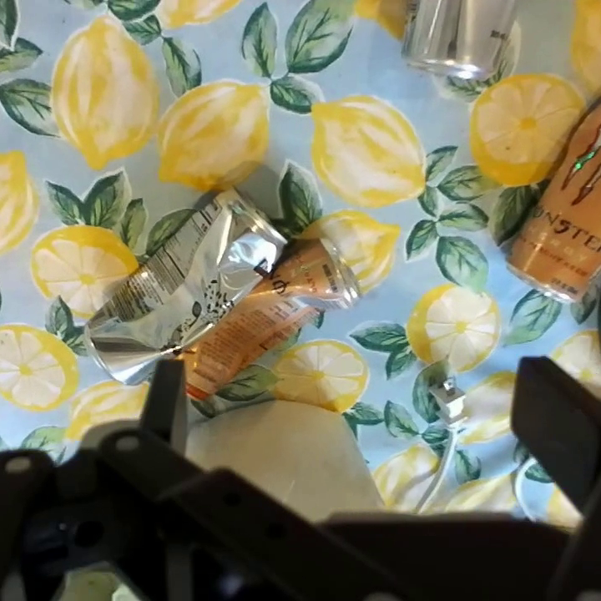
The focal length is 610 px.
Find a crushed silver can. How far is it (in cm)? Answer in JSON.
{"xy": [166, 305], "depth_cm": 41.3}
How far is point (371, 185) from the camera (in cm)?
43.1
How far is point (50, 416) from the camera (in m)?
0.507
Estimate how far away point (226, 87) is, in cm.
39.9
